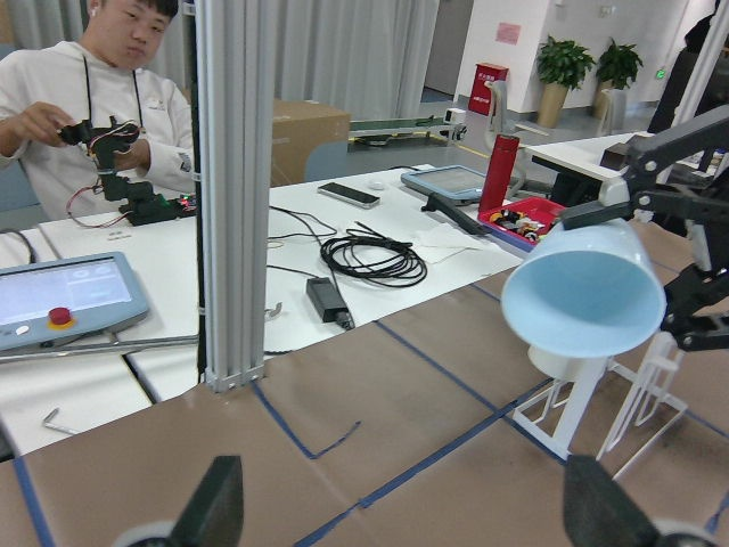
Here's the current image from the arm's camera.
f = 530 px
The distance from the camera to the spot at (672, 470) is 63.3 cm.
The distance from the camera to the spot at (383, 279) is 107.7 cm.
The distance from the camera to the spot at (406, 176) is 157.5 cm.
The distance from the camera to the spot at (19, 288) is 83.3 cm.
The distance from the camera to the spot at (220, 429) is 58.8 cm.
